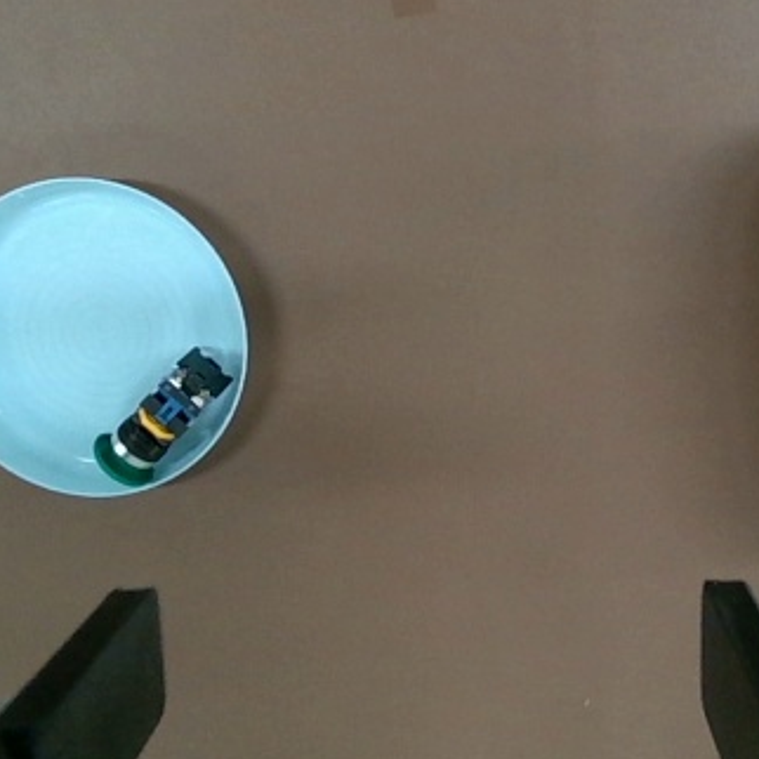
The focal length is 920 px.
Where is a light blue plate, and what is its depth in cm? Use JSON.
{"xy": [71, 293], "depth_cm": 53.2}
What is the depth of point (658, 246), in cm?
51.6
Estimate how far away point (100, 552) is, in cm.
55.8
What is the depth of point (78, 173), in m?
0.524
